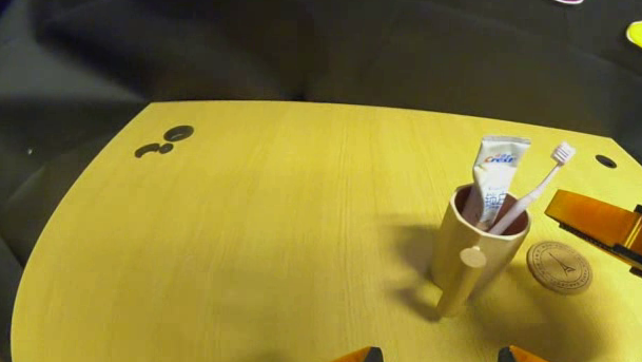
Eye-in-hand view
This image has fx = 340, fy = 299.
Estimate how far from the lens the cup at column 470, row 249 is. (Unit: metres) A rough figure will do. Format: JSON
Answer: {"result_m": 0.23}
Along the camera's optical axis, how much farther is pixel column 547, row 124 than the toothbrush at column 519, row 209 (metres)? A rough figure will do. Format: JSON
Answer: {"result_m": 0.34}
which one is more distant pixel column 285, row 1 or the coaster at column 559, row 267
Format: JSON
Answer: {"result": "pixel column 285, row 1"}
